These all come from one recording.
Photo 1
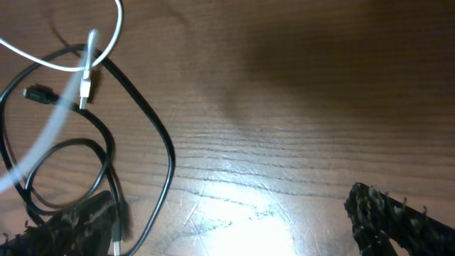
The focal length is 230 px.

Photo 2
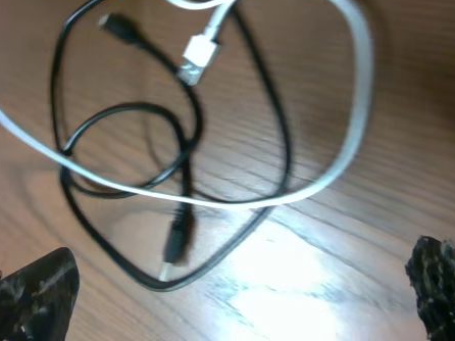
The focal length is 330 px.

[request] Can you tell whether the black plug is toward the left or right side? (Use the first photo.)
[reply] left
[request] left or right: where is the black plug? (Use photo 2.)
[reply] left
